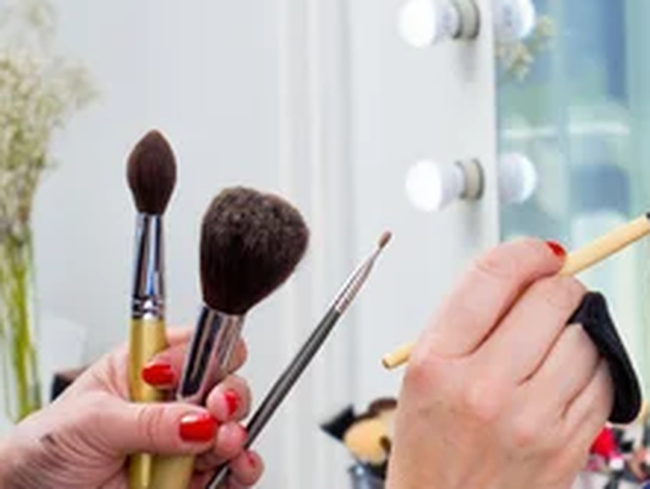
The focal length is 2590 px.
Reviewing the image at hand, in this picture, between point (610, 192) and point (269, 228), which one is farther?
point (610, 192)

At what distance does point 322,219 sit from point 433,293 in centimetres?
20

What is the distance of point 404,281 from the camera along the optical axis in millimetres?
2748

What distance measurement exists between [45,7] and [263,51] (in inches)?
14.6

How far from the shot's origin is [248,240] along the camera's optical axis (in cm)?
122

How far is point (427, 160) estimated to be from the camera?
8.77 ft

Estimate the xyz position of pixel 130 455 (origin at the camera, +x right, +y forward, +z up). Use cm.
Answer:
(-10, 128, -10)

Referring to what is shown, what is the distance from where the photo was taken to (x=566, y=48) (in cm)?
251

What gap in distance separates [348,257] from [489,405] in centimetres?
184

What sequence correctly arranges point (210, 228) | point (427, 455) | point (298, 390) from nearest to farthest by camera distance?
point (427, 455) → point (210, 228) → point (298, 390)

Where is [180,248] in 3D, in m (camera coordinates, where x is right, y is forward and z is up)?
(-0.17, 3.04, -0.01)

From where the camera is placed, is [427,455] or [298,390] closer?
[427,455]

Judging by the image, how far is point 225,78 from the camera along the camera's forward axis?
9.82ft

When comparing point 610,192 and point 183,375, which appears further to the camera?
point 610,192

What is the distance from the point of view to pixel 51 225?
11.2 ft

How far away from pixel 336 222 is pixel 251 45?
0.81ft

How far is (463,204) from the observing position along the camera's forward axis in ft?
8.65

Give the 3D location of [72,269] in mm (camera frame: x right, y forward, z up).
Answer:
(-327, 3378, -32)

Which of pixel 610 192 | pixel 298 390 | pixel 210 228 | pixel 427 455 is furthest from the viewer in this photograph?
pixel 298 390

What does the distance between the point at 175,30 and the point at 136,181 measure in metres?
1.80

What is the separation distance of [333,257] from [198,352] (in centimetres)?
161

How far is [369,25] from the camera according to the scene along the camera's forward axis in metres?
2.78

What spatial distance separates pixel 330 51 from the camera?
2827 mm
